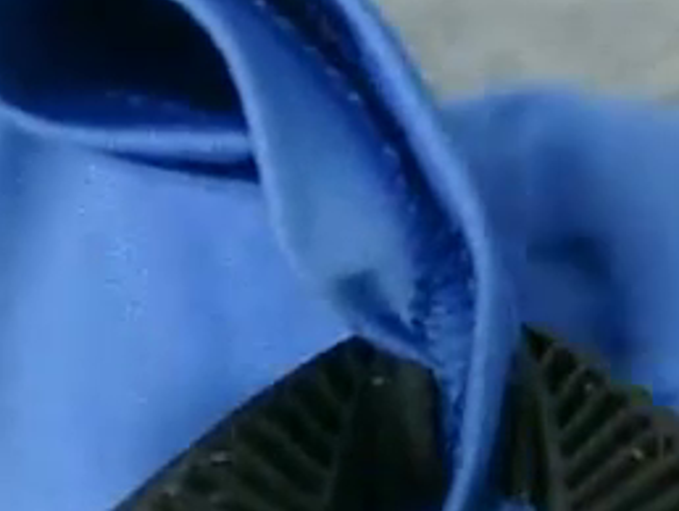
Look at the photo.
The straight-line distance between the blue shirt at (82, 314) and pixel (603, 414) is 9.0 centimeters.
The range from the camera to pixel (35, 312) is 17.9 centimeters.
The extra depth of the blue shirt at (82, 314) over pixel (603, 414) is 6.6 centimeters.
The range from the camera to pixel (593, 480) is 10.0 centimeters.
Seen from the camera, of pixel (453, 88) and pixel (590, 467) the further one is pixel (453, 88).
